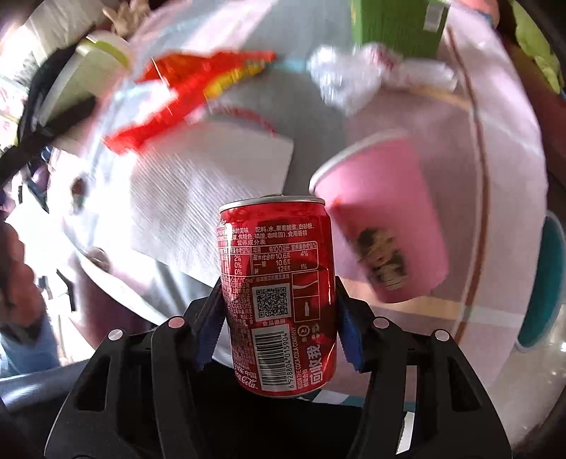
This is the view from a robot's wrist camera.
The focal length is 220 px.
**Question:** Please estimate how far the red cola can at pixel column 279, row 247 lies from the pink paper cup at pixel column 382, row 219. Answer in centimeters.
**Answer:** Approx. 5.5 cm.

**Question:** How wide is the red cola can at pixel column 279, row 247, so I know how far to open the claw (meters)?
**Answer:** Approx. 0.050 m.

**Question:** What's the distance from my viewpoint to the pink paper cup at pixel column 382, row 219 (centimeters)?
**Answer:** Approx. 10.0 cm.

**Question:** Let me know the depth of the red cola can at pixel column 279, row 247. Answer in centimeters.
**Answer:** Approx. 8.4 cm.

